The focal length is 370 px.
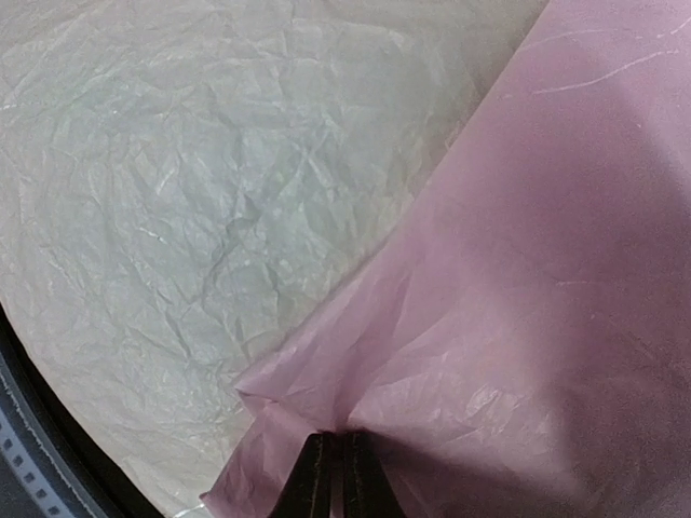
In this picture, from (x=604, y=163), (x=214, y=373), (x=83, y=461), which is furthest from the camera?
(x=83, y=461)

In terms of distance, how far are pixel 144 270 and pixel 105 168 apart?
34 millimetres

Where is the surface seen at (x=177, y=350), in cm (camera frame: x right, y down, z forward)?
(-4.4, 2.5, 9.5)

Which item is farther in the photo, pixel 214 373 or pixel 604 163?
pixel 214 373

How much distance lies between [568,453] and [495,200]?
74mm

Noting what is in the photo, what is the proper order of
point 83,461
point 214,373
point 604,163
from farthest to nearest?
point 83,461
point 214,373
point 604,163

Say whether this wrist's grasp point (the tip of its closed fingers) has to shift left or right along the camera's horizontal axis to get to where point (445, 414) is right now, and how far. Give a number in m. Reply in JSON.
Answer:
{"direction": "right", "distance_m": 0.027}

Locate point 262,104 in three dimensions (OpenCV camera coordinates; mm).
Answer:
(-18, -38, 84)

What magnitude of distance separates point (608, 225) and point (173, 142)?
11.3cm

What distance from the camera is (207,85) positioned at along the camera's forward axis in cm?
8.6

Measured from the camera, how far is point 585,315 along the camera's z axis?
77 mm

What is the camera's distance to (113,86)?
0.297ft

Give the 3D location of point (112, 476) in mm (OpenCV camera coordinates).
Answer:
(-89, 87, 111)

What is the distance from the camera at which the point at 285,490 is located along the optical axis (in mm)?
65

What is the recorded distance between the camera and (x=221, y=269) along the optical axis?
0.296 ft

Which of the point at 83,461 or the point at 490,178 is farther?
the point at 83,461

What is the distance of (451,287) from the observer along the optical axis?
0.272ft

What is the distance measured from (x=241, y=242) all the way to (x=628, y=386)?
0.365 feet

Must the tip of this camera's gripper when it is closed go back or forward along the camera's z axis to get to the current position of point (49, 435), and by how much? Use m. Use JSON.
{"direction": "forward", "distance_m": 0.023}

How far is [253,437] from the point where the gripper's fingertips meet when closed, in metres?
0.024

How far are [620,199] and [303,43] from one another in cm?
8.8

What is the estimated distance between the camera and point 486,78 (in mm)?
75

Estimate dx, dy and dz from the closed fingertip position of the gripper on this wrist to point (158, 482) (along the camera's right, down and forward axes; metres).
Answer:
(-0.063, 0.027, 0.010)

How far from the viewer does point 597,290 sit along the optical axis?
0.247 feet

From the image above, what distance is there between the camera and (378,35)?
78 mm

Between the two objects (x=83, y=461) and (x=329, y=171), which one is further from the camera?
(x=83, y=461)

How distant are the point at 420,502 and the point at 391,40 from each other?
0.123 meters
